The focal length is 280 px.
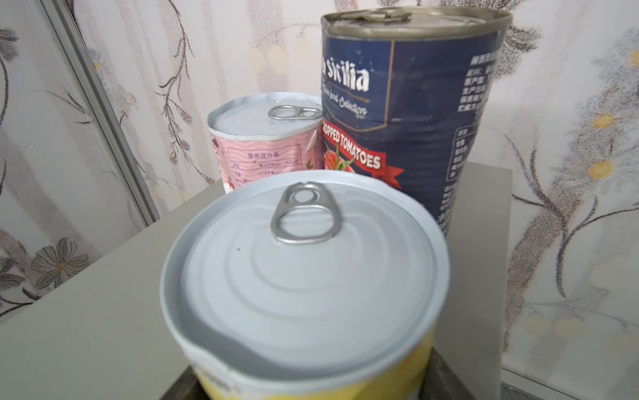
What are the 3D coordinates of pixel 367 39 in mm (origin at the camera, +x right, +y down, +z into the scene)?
(16, -51, 98)

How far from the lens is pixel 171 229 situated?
0.617 ft

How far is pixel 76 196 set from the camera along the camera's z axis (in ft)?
2.008

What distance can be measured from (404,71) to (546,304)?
1.463 ft

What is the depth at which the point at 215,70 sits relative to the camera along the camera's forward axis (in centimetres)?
45.4

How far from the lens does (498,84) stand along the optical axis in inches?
12.00

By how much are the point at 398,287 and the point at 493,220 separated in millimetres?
145

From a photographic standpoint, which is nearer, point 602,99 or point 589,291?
point 602,99

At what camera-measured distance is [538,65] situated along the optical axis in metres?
0.281

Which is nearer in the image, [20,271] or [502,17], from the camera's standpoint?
[502,17]

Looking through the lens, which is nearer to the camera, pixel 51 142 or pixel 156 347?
pixel 156 347

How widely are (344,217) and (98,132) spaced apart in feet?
2.419

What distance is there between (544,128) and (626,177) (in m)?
0.091

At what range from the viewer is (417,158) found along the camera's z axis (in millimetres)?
116

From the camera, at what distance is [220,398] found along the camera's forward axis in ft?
0.215

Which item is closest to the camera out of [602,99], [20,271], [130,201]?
[602,99]

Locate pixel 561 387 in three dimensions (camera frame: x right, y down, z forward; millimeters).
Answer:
(376, 274, 437)

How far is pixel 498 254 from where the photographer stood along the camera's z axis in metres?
0.160

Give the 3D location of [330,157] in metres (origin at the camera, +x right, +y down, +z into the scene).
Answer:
(0.006, -0.021, 0.147)

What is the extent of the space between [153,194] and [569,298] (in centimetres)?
84.6

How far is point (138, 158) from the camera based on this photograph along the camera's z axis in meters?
0.672

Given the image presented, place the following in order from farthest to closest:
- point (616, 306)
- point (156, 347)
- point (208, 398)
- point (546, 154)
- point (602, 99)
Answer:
point (616, 306), point (546, 154), point (602, 99), point (156, 347), point (208, 398)

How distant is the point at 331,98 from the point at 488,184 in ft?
0.499
